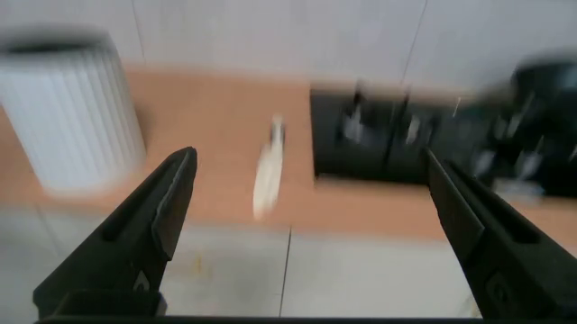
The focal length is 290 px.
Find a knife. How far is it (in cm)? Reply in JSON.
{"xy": [269, 171], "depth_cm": 49.3}
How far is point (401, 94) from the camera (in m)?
0.88
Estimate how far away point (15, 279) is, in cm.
59.6
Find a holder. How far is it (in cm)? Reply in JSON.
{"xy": [73, 107], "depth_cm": 36.3}
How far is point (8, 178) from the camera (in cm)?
45.2
